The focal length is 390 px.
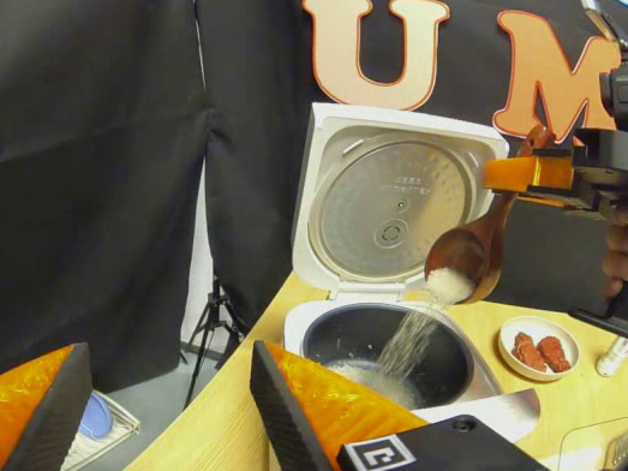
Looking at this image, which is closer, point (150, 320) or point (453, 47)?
point (453, 47)

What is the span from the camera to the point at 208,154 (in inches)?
40.10

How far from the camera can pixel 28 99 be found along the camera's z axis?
394 millimetres

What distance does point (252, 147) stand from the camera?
0.998 meters

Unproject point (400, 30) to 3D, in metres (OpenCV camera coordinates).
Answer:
(0.236, -0.487, 0.735)

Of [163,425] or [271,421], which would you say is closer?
[271,421]

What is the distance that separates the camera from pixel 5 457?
2.17 inches

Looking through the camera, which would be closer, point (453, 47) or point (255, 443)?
point (255, 443)

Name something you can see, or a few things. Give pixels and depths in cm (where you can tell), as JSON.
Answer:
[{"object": "wooden spoon", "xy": [468, 246]}, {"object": "rice cooker", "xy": [380, 335], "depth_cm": 50.2}]

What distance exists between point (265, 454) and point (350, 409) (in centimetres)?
37.3

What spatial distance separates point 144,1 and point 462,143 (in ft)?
2.266

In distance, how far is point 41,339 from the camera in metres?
0.541

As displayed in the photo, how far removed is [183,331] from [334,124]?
1.238 m

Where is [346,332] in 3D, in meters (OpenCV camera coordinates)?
(0.049, 0.139, 0.486)

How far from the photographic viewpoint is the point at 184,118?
868 mm

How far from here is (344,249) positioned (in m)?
0.466

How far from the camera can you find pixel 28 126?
0.409 meters

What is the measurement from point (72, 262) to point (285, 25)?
803 mm
